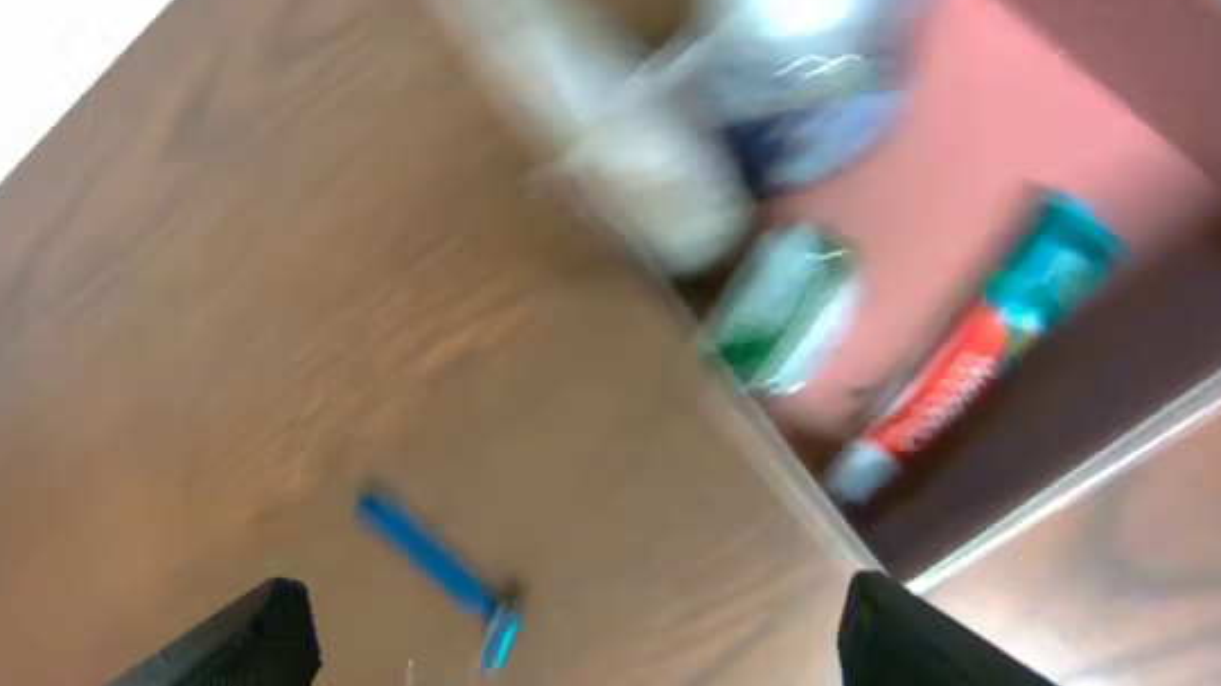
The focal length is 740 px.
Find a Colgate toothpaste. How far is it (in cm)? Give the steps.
Pixel: (1061, 260)
Endpoints: (870, 497), (1091, 215)
Span in pixels = √((1091 - 870)² + (497 - 215)²) = 358 px
Physical span ≈ 14.4 cm
Distance from the camera = focal length · physical span / span in pixels = 740 · 14.4 / 358 = 29.8 cm
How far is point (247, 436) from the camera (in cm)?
42.6
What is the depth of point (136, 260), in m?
0.47
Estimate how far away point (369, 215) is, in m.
0.42
